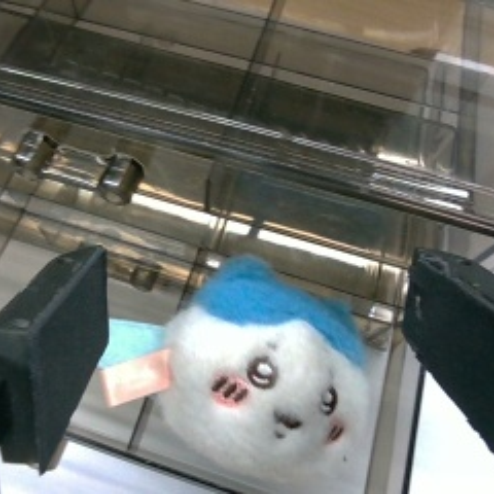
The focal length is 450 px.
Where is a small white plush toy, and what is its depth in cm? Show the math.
Pixel: (264, 396)
Edges: (167, 323), (362, 427)
Size in pixels = √((362 - 167)² + (427 - 323)²) = 221 px
Physical size ≈ 5.6 cm
Distance = focal length × physical size / size in pixels = 450 × 5.6 / 221 = 11.4 cm
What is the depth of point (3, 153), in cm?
13.6
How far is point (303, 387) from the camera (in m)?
0.114
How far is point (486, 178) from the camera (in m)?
0.106
